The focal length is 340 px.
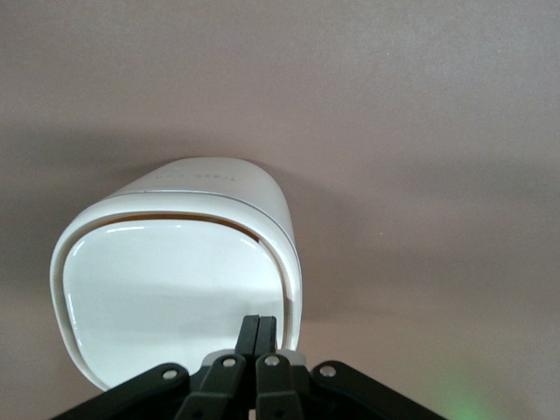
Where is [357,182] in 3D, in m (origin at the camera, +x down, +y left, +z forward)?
(-0.024, -0.063, 0.289)

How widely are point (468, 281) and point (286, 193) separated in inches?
7.80

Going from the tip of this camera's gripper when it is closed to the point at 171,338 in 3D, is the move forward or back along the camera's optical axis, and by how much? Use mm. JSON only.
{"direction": "forward", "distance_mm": 21}

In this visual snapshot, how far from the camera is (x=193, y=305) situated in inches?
6.63

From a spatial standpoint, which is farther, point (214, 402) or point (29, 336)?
point (29, 336)

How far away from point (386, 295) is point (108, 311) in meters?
0.249

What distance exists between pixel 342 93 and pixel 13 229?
1.019 feet

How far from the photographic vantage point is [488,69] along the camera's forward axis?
0.852ft

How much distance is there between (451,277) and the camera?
1.059 ft

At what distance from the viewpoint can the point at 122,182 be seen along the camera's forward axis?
28.6cm

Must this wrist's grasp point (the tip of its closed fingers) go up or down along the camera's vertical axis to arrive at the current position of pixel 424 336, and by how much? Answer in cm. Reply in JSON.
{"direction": "down", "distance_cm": 7.7}

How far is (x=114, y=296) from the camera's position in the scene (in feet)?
0.546

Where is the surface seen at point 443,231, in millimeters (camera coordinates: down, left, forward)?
(19, -145, 306)

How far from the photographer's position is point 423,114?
0.887ft

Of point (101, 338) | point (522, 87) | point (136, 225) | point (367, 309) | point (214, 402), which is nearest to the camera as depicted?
point (214, 402)

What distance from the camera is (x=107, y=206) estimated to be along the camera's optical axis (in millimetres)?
156

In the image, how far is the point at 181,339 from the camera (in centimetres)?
17.6

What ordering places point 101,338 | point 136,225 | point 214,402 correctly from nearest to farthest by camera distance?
1. point 214,402
2. point 136,225
3. point 101,338

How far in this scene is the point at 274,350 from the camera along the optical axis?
121 millimetres

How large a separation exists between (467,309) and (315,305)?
154 millimetres

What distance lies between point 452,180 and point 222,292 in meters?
0.225

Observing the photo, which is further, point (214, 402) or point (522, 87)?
point (522, 87)

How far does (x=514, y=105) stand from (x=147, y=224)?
28.8 cm

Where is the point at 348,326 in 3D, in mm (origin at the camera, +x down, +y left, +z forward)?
(118, -65, 340)

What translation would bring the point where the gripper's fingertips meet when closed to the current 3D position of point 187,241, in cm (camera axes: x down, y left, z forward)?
(-3.9, 3.5, 0.1)

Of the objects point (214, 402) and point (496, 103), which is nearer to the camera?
point (214, 402)

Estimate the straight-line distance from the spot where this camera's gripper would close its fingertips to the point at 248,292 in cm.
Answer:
1.9
